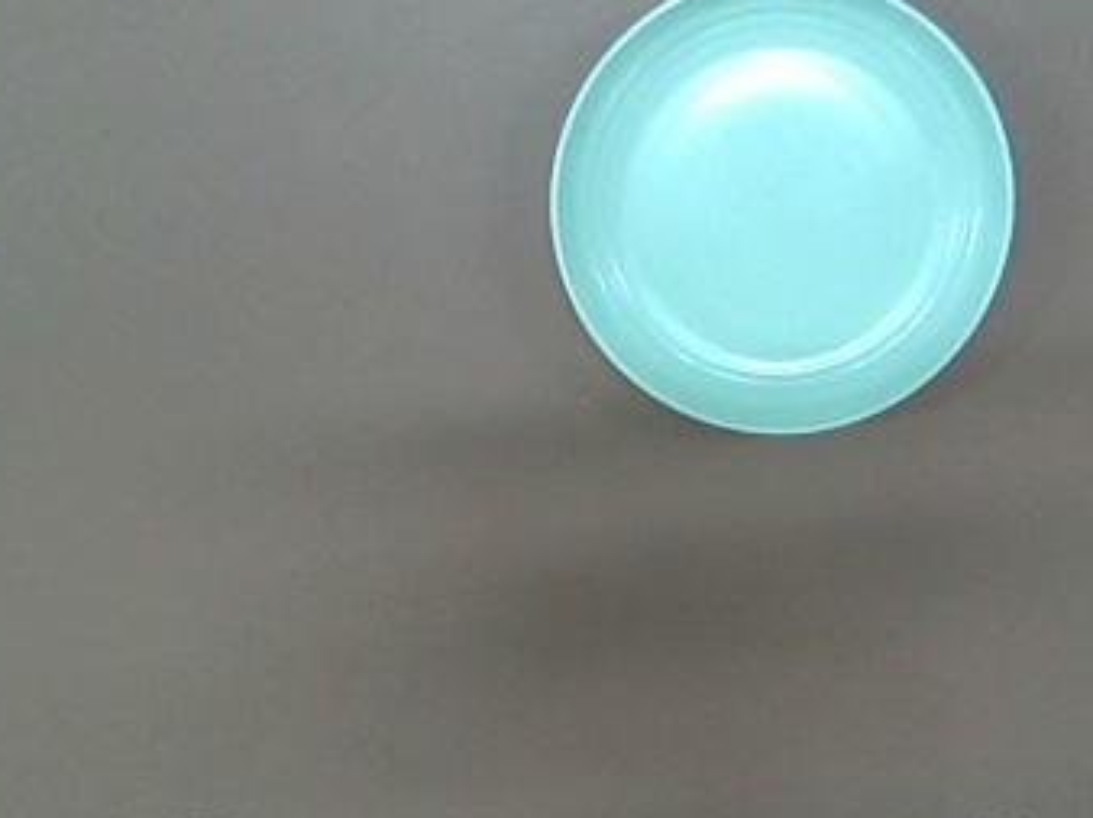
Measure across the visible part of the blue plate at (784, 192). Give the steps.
True size ~ 19.7 cm
Edge pixels: (551, 202), (1013, 202)
Apparent size = 1013 - 551 = 462 px
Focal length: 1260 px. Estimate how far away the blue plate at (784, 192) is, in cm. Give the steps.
Distance = focal length * true size / apparent size = 1260 * 19.7 / 462 = 53.7 cm
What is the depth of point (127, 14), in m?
0.542
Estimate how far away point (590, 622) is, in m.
0.599
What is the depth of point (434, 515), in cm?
58.8
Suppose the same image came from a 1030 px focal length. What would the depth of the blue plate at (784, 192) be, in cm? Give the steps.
Distance = focal length * true size / apparent size = 1030 * 19.7 / 462 = 43.9 cm
